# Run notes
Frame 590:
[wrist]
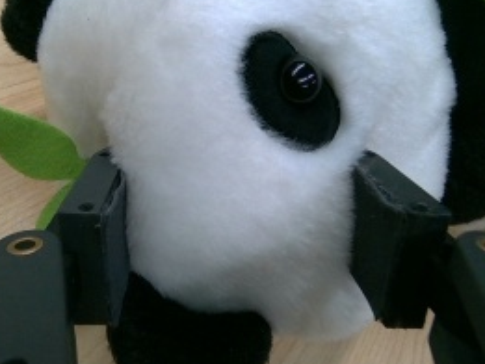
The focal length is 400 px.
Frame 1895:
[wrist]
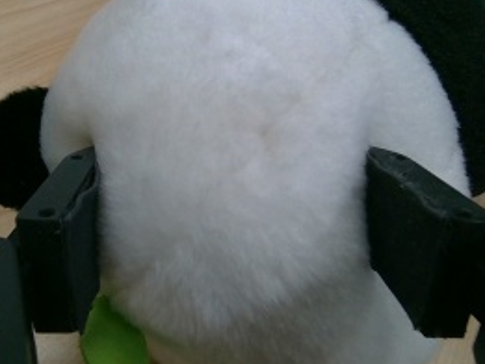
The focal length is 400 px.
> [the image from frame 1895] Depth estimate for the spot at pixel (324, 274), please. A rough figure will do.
About 9 centimeters.
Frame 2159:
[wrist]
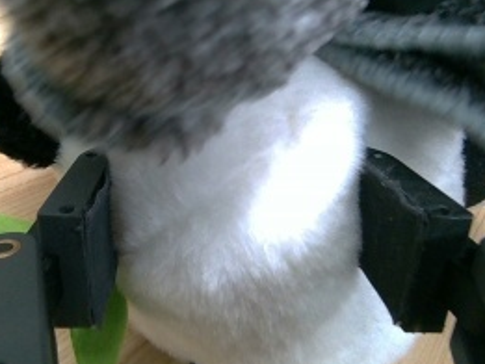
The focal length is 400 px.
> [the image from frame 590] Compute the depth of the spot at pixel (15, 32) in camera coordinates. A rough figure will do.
About 12 centimeters.
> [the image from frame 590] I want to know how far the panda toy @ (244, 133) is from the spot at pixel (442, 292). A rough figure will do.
About 5 centimeters.
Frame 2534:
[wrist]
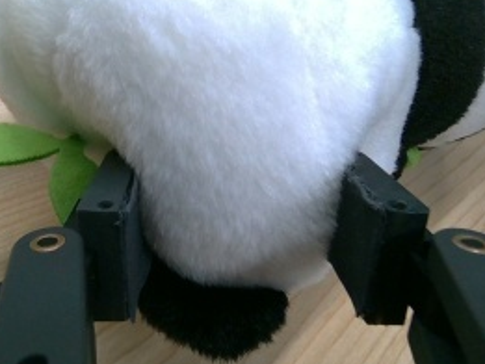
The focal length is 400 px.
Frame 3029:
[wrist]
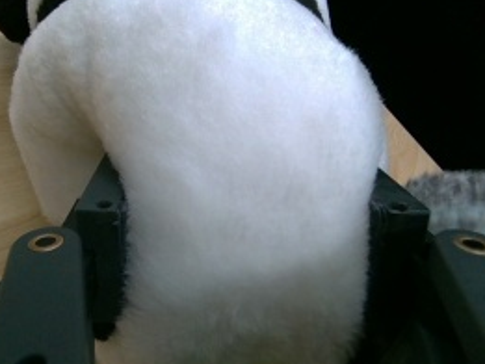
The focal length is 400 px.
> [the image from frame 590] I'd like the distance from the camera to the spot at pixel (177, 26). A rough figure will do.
About 10 centimeters.
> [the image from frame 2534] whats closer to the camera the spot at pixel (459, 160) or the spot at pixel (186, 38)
The spot at pixel (186, 38).
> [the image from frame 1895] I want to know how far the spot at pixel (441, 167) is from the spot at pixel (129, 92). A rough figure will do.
About 8 centimeters.
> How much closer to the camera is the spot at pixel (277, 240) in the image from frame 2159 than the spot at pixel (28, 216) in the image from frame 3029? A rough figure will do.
9 centimeters.
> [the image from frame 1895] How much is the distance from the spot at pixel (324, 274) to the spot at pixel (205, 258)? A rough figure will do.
About 3 centimeters.
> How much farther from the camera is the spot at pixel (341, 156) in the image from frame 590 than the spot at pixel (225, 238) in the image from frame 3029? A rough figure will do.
3 centimeters.
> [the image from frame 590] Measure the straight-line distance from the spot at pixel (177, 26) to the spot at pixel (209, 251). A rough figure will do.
About 6 centimeters.
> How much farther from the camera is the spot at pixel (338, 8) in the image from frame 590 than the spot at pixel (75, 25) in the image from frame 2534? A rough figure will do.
2 centimeters.
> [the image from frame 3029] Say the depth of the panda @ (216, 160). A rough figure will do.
About 8 centimeters.
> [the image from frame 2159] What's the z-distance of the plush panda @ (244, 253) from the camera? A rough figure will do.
About 8 centimeters.
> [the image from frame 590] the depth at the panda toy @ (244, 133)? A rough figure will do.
About 10 centimeters.
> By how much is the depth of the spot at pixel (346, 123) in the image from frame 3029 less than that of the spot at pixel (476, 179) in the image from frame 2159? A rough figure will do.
3 centimeters.
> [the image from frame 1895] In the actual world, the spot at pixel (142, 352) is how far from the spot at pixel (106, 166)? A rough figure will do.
About 5 centimeters.
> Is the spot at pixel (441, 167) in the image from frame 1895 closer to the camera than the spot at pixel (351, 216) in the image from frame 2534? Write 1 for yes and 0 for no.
0
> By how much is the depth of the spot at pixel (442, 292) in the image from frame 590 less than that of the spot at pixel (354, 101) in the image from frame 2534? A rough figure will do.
2 centimeters.
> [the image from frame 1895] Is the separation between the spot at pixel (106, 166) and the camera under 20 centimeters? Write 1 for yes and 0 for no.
1
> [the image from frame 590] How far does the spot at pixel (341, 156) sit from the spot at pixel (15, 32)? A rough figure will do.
About 11 centimeters.
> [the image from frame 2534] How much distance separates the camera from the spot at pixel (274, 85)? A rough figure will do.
About 9 centimeters.
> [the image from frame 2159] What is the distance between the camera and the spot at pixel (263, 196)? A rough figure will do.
About 9 centimeters.
